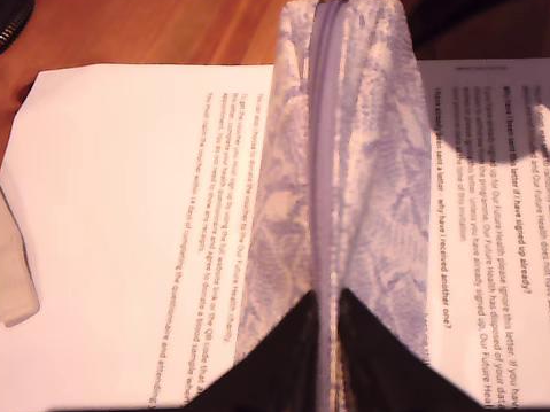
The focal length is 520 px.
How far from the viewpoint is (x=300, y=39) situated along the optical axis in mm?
165

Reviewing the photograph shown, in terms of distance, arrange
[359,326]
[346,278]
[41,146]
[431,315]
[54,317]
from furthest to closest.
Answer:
[41,146] → [54,317] → [431,315] → [346,278] → [359,326]

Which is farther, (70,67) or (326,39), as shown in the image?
(70,67)

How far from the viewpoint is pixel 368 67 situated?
0.157 meters

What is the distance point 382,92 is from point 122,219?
0.454ft

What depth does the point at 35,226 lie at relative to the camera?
24.7 cm

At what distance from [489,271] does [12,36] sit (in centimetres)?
27.7

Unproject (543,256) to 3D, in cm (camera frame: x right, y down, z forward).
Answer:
(10.5, 2.0, 19.9)

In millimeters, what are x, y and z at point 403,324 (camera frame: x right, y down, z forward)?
(43, 40, 174)

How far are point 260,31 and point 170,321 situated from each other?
0.153 metres

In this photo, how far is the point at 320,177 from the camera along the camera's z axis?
140mm

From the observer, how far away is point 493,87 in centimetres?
23.3

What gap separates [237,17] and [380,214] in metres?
0.167

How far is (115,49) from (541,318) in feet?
0.797

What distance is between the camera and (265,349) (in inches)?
3.95

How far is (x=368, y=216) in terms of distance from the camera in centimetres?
14.9

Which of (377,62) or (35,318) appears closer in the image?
(377,62)

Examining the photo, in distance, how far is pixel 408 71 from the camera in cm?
17.8

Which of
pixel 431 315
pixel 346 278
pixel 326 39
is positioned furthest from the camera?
pixel 431 315

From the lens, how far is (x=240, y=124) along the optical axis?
9.85 inches

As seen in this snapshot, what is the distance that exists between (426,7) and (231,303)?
5.49 inches

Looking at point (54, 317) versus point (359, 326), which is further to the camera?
point (54, 317)

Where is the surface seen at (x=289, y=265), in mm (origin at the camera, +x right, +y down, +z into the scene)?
(4, 17, 147)
